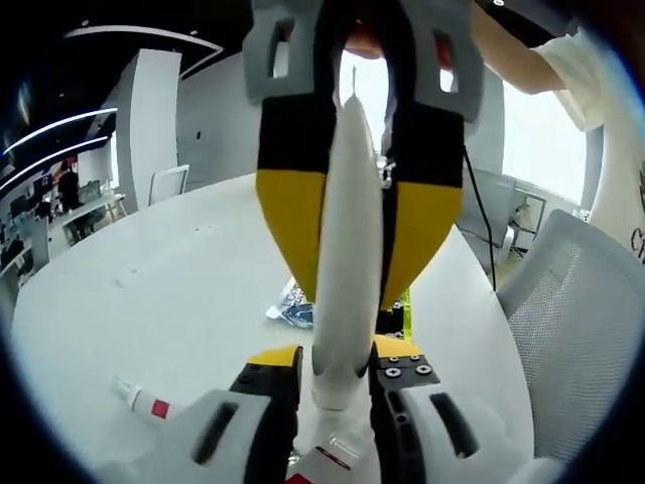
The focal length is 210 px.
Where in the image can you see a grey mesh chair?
(581, 333)

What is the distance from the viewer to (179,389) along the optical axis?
0.119m

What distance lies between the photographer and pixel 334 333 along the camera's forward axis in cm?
6.6

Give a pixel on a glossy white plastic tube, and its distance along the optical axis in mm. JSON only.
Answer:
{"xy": [347, 242], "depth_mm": 54}

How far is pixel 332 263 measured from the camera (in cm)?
5.7

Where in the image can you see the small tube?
(141,399)

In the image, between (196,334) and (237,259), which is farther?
(237,259)

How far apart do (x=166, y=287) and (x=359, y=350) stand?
310 millimetres

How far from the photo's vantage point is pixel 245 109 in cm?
230.8

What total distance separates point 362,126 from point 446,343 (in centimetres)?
22.4

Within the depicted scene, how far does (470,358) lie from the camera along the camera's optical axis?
0.155 meters

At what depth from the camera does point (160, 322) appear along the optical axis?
187 mm

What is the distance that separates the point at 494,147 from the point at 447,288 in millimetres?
2506

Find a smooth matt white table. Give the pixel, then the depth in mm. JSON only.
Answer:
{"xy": [152, 303], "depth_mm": 214}

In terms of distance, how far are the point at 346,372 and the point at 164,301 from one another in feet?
0.898

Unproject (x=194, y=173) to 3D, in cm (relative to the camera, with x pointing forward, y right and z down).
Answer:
(282.5, -214.4, -108.2)

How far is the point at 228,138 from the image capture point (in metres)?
2.512

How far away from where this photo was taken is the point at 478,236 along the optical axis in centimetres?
129.1

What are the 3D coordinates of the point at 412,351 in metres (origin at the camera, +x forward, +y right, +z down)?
(0.079, 0.038, 0.049)

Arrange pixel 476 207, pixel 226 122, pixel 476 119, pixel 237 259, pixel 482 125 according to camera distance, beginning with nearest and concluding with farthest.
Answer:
pixel 476 119 → pixel 237 259 → pixel 476 207 → pixel 482 125 → pixel 226 122

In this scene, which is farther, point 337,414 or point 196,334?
point 196,334
